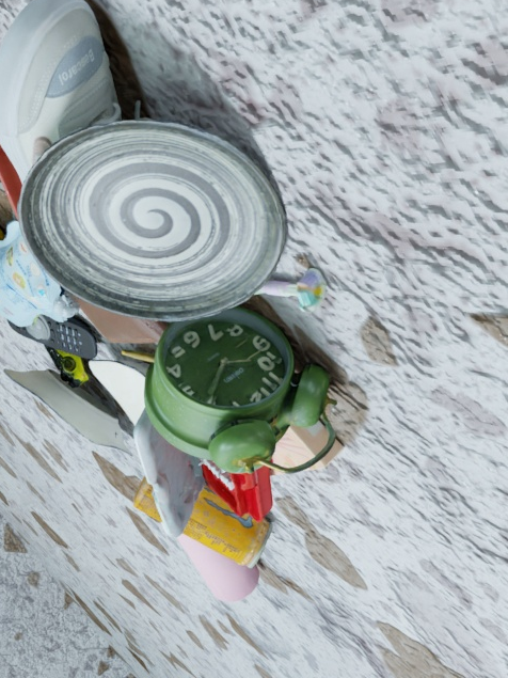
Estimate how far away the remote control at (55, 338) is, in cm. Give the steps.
Edges: (9, 324), (99, 352)
Physical size parallel to the image plane ~ 10.8 cm
Size in the image = sqrt((99 - 9)**2 + (352 - 324)**2) = 94 px
Focal length ~ 980 px
Distance from the camera = focal length * physical size / size in the image = 980 * 10.8 / 94 = 112.6 cm
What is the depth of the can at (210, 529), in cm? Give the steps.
Edges: (141, 482), (264, 546)
Physical size parallel to the image plane ~ 15.0 cm
Size in the image = sqrt((264 - 141)**2 + (546 - 482)**2) = 139 px
Distance from the camera = focal length * physical size / size in the image = 980 * 15.0 / 139 = 105.8 cm
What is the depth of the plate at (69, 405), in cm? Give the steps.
Edges: (30, 370), (132, 452)
Physical size parallel to the image plane ~ 16.2 cm
Size in the image = sqrt((132 - 30)**2 + (452 - 370)**2) = 131 px
Distance from the camera = focal length * physical size / size in the image = 980 * 16.2 / 131 = 121.2 cm
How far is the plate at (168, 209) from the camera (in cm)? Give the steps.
Edges: (18, 219), (287, 219)
Physical size parallel to the image plane ~ 18.0 cm
Size in the image = 287 - 18 = 269 px
Distance from the camera = focal length * physical size / size in the image = 980 * 18.0 / 269 = 65.6 cm
